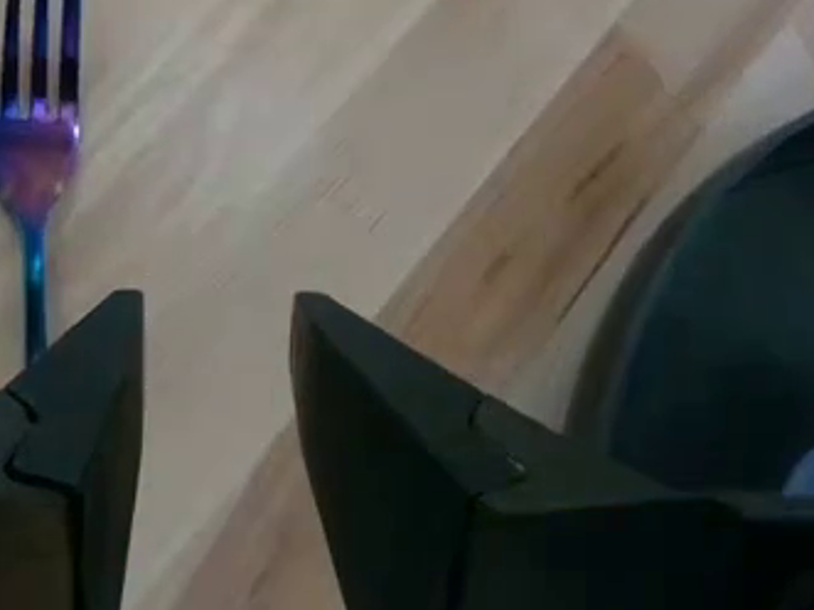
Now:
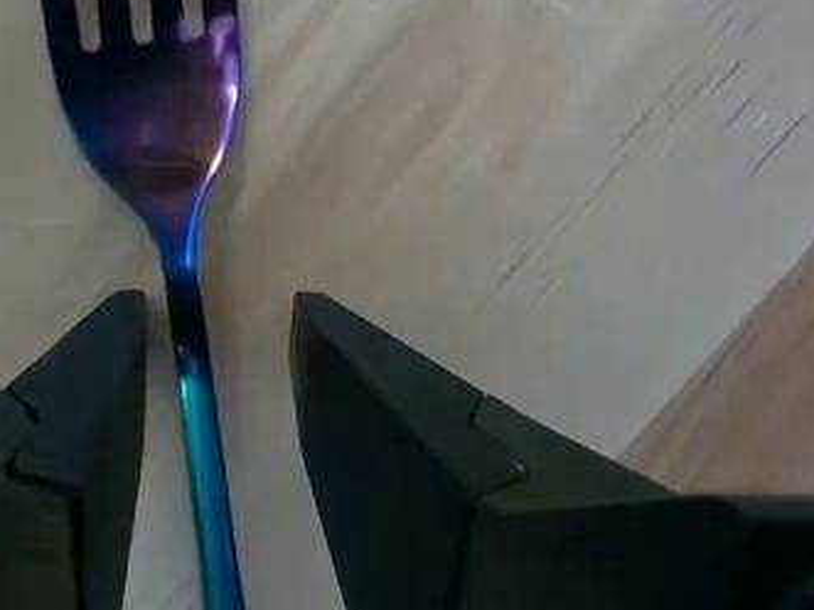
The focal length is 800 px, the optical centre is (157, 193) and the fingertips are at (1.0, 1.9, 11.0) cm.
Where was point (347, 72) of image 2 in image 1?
[136, 152]
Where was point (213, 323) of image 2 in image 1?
[47, 292]
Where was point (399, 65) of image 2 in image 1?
[164, 152]
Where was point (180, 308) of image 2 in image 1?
[31, 281]
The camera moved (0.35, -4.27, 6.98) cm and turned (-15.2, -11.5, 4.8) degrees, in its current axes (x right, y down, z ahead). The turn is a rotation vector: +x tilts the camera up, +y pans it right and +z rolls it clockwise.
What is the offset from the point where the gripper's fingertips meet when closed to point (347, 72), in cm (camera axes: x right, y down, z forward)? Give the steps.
Match in image 1: (136, 152)
Lens distortion: small
Corrected for the turn = (136, 152) rotated by (15.2, 11.5, -4.8) degrees = (289, -77)
Disparity in y = -77 - 72 = -149 px
Pixels from centre = -77 - 193 = -270 px
Depth = (focal length · move down - pixels from centre · move ahead) / disparity = (800 · (-4.27) - (-270) · 6.98) / (-149) = (-3416 - (-1884.6)) / (-149) = -1531.4 / (-149) = 10.3 cm
Right of the camera = (x - centre x) · depth / focal length = (347 - 157) · 10.3 / 800 = 2.4 cm
Down from the camera = (y - centre y) · depth / focal length = (72 - 193) · 10.3 / 800 = -1.6 cm
From the fingertips = (right, down, depth) - fingertips = (2.4, -1.6, 10.3) - (1.0, 1.9, 11.0) = (1.4, -3.5, -0.7) cm
Is that point where the fingertips would close? no
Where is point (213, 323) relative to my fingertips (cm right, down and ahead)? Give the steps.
Match in image 1: (47, 292)
Lens distortion: small
Corrected for the turn = (47, 292) rotated by (15.2, 11.5, -4.8) degrees = (209, 80)
Disparity in y = 80 - 323 = -243 px
Pixels from centre = 80 - 193 = -113 px
Depth = (focal length · move down - pixels from centre · move ahead) / disparity = (800 · (-4.27) - (-113) · 6.98) / (-243) = (-3416 - (-788.74)) / (-243) = -2627.26 / (-243) = 10.8 cm
Right of the camera = (x - centre x) · depth / focal length = (213 - 157) · 10.8 / 800 = 0.8 cm
Down from the camera = (y - centre y) · depth / focal length = (323 - 193) · 10.8 / 800 = 1.8 cm
From the fingertips = (right, down, depth) - fingertips = (0.8, 1.8, 10.8) - (1.0, 1.9, 11.0) = (-0.2, -0.1, -0.2) cm
Is that point where the fingertips would close? yes
